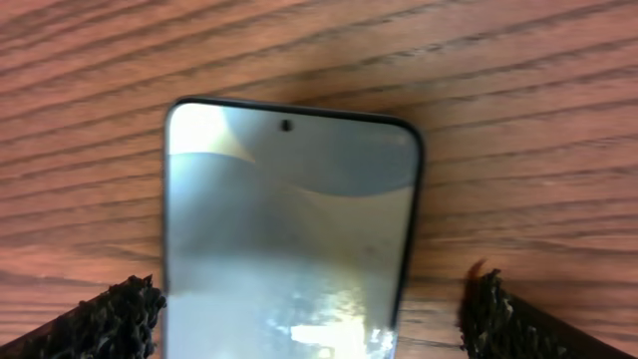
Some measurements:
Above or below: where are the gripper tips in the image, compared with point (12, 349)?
above
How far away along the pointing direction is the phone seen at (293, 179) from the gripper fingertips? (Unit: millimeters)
13 mm
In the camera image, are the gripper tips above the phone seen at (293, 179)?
no
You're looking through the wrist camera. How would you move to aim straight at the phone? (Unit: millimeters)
6 mm to the left / 32 mm up
